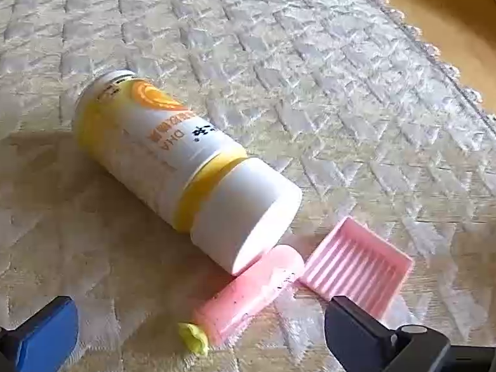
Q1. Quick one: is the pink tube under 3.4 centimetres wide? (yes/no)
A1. Yes.

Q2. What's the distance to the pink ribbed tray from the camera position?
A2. It's roughly 21 centimetres from the lens.

